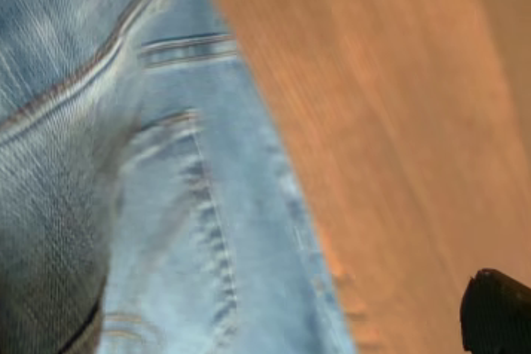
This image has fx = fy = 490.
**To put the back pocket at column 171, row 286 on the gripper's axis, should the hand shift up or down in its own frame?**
down

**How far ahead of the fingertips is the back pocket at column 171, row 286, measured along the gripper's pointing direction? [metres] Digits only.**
0.105

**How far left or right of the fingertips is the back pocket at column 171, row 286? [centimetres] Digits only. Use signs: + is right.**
-3.2

